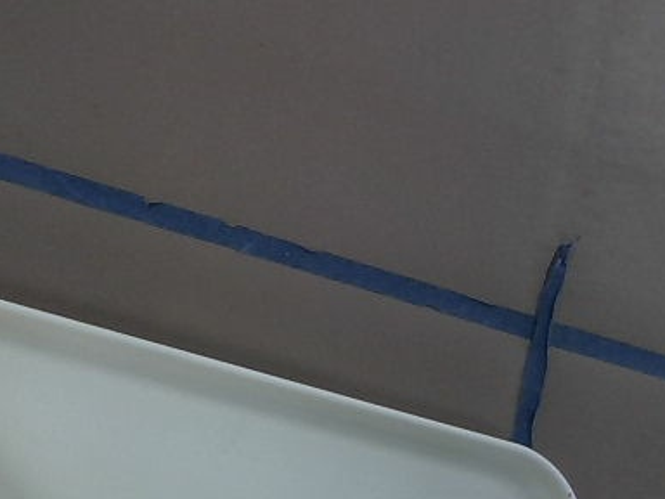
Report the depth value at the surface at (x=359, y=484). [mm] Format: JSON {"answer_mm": 297}
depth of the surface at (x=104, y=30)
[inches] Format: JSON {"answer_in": 12.6}
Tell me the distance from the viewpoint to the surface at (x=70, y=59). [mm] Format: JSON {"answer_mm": 314}
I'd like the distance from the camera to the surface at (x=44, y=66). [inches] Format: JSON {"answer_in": 12.3}
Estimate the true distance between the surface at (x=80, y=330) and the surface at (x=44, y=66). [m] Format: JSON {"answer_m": 0.105}
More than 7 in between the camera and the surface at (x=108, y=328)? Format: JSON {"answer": true}
